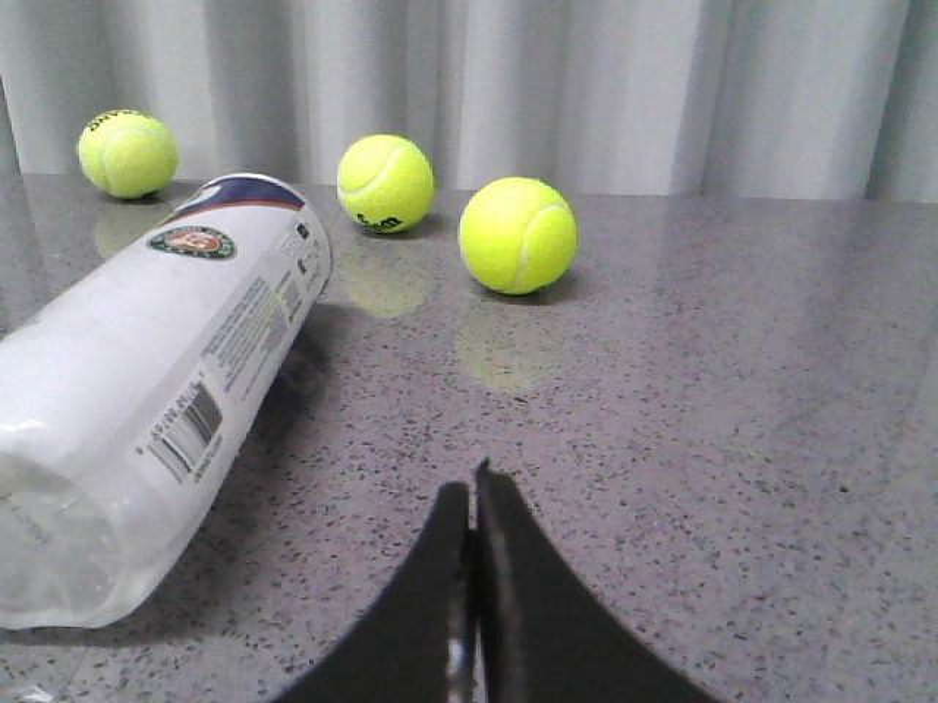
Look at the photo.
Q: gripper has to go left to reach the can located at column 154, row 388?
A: yes
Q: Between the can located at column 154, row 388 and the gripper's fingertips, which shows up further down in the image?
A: the gripper's fingertips
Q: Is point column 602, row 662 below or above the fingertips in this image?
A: below
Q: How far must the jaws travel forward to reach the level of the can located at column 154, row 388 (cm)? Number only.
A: 7.8
